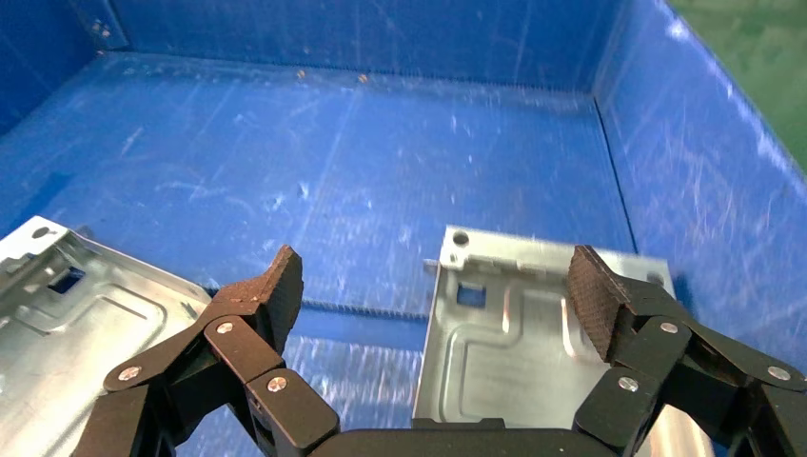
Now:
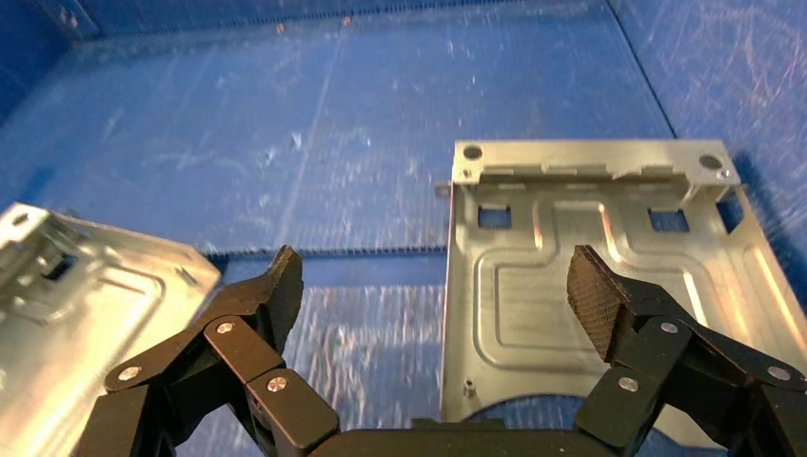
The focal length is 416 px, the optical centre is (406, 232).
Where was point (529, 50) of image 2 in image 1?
[522, 139]
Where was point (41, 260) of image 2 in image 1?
[49, 270]
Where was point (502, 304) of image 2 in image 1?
[468, 377]
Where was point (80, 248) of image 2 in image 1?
[88, 264]
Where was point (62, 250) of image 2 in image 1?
[71, 264]
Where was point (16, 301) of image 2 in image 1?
[21, 308]
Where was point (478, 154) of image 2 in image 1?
[465, 241]
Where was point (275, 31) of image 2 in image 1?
[296, 76]
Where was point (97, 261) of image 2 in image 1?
[104, 280]
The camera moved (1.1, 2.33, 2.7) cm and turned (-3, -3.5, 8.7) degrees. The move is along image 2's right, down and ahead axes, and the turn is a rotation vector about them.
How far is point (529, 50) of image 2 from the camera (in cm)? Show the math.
Same point in image 1: (522, 139)
Lens distortion: small
With the camera's turn undone = (522, 139) rotated by (3, 3.5, -8.7) degrees = (534, 95)
Shift in y = 95 - 50 = 45 px
Pixels from centre = 95 - 232 = -137 px
Depth = (focal length * move down - pixels from centre * move ahead) / shift = (416 * 2.33 - (-137) * 2.7) / 45 = (969.28 - (-369.9)) / 45 = 1339.18 / 45 = 29.8 cm
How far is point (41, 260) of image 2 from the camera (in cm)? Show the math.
Same point in image 1: (49, 270)
Lens distortion: small
With the camera's turn undone = (49, 270) rotated by (3, 3.5, -8.7) degrees = (101, 296)
Shift in x = 101 - 41 = 60 px
Pixels from centre = 101 - 406 = -305 px
Depth = (focal length * move right - pixels from centre * move ahead) / shift = (416 * 1.1 - (-305) * 2.7) / 60 = (457.6 - (-823.5)) / 60 = 1281.1 / 60 = 21.4 cm
